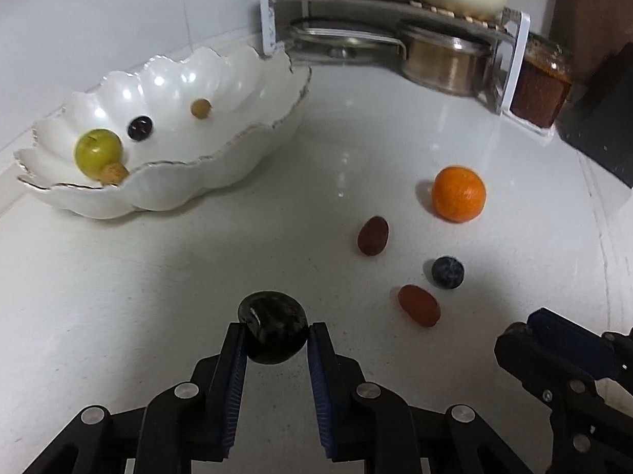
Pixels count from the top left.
- Suppose a lens blur is added that grows stronger with distance from the camera. Which of the green fruit at <99, 151> or the dark glossy grape at <273, 326> would be more blurred?
= the green fruit
- If the white scalloped bowl at <198, 183> were slid sideways to the farther side edge of the photo, which edge would it reach, right or left?
= right
- Which way should I push the dark glossy grape at <273, 326> to get it closer to the green fruit at <99, 151>: right or left, from the camera's view?
= left
- Which of the green fruit at <99, 151> or the dark glossy grape at <273, 326> has the larger y coordinate if y increases upward in the image?
= the green fruit
- The arm nudges the green fruit at <99, 151> directly toward the dark glossy grape at <273, 326>. In which image direction does the green fruit at <99, 151> move, right or left?
= right
- On which side should I place a label so it sits over the white scalloped bowl at <198, 183>, left or right?
= left
